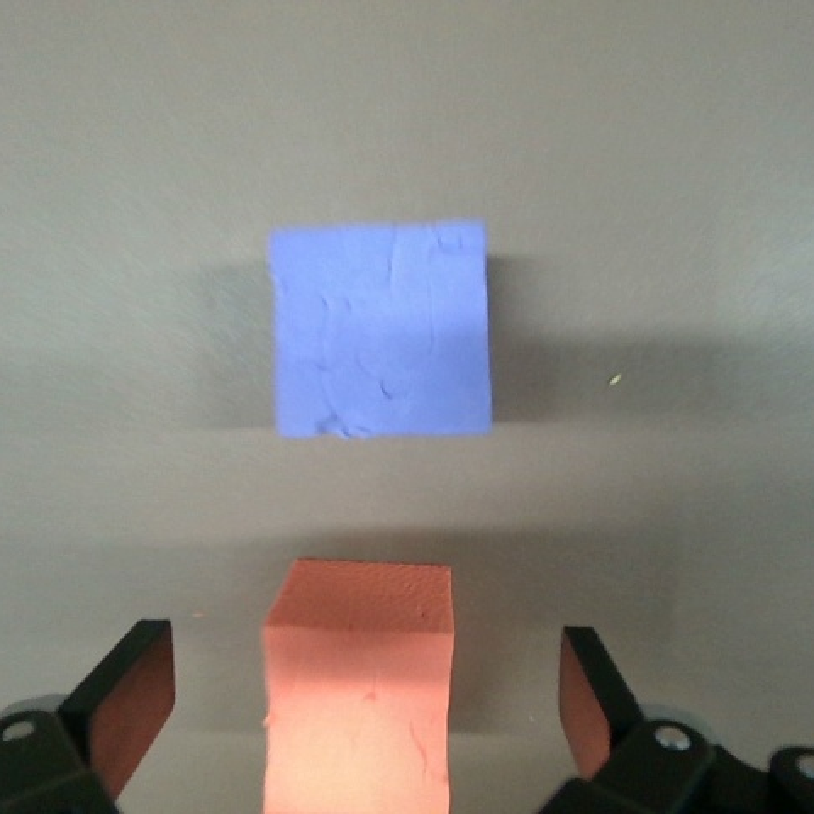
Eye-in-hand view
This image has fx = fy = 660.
Is my end effector aligned on the orange block near (360, 679) inside 1.5 in? Yes or no? -> Yes
Estimate the straight-line distance from the gripper tips to the purple cube near (382, 329). Round it. -> 3 in
